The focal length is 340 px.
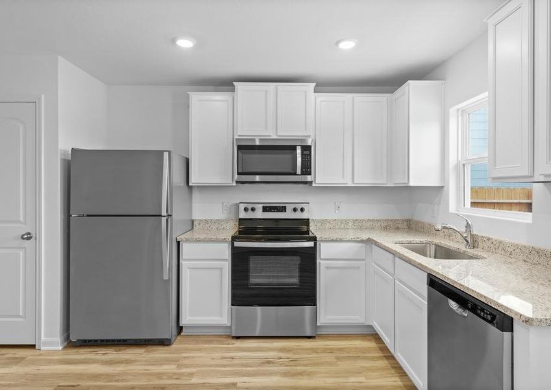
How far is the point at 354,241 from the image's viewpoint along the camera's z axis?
3006 millimetres

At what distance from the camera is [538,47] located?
4.92 ft

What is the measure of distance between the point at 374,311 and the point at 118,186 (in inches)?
94.5

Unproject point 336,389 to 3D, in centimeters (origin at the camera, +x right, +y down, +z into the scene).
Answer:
(41, 129, 223)

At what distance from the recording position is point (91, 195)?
2764 millimetres

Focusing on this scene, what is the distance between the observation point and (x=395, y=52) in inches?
107

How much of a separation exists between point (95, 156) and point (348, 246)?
2.27 m

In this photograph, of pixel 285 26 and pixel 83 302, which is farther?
pixel 83 302

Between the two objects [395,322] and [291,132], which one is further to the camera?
[291,132]

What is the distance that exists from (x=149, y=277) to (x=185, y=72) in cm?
190

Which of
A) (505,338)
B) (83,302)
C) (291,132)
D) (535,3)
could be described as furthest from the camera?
(291,132)

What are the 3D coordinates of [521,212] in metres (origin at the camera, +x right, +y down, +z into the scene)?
(1.58, 0.11, 2.16)

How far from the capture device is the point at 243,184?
361cm

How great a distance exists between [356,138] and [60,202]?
8.96 feet

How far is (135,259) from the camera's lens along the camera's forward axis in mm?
2777

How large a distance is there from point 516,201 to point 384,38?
1.45 metres

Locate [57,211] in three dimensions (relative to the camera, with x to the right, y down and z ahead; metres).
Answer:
(-1.80, 0.14, 2.79)

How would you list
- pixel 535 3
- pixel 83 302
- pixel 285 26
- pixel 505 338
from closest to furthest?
pixel 505 338 → pixel 535 3 → pixel 285 26 → pixel 83 302

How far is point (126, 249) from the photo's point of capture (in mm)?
2771

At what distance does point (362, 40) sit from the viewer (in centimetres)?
250

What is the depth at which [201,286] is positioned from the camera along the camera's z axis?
298 cm

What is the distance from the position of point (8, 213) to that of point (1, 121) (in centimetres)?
75

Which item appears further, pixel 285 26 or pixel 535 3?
pixel 285 26
